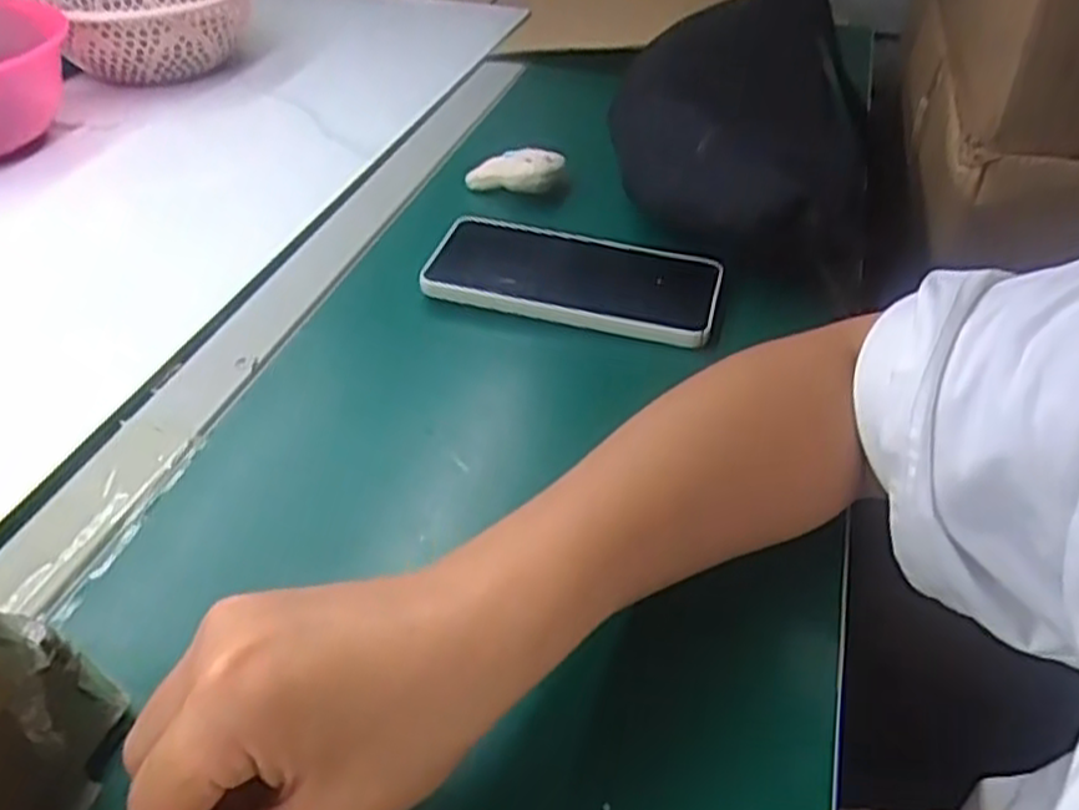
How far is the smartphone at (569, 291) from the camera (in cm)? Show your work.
Opposite edges: (431, 254), (717, 308)
Physical size parallel to the image plane ~ 17.2 cm
Apparent size = sqrt((717 - 431)**2 + (308 - 254)**2) = 291 px
Focal length ~ 880 px
Distance = focal length * physical size / apparent size = 880 * 17.2 / 291 = 52.0 cm
